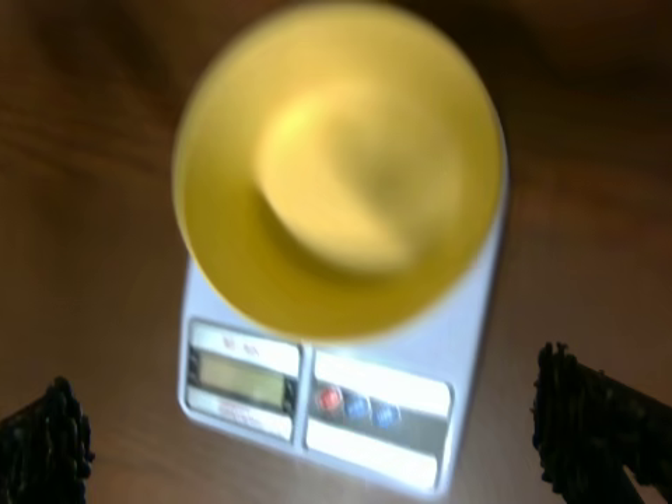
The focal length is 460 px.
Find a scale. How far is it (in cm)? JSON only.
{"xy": [356, 405], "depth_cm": 22.1}
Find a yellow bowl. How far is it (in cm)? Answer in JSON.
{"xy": [340, 151], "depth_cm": 19.9}
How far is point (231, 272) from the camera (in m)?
0.184
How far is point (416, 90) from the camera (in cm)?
17.5
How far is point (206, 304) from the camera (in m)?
0.248
